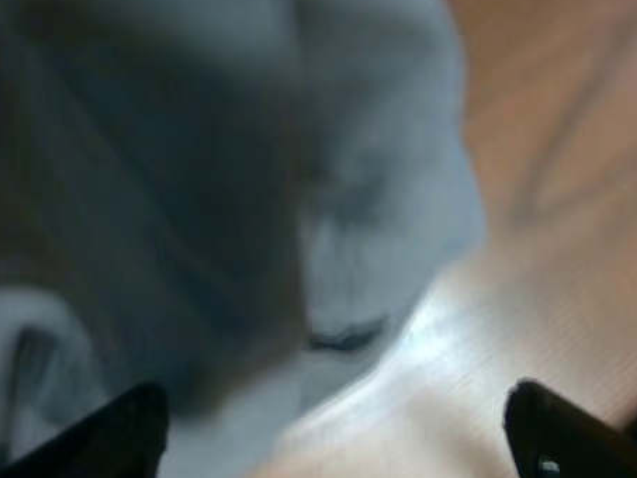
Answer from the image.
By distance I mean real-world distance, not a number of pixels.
The distance of pixel <452, 293> from pixel <121, 324> is about 144 mm.
Pixel <260, 17> lies at roughly 166 mm from the camera.
The distance from pixel <215, 40> to pixel <322, 207> is 73 mm.
Out of pixel <499, 123> and pixel <148, 79>, the one further from the camera is pixel <499, 123>.
Seen from the camera, of pixel <215, 40> and pixel <452, 293> the further one is pixel <452, 293>.
Seen from the camera, pixel <121, 324> lies at a depth of 180 mm.
The z-distance from the camera to pixel <322, 207> is 185 mm.
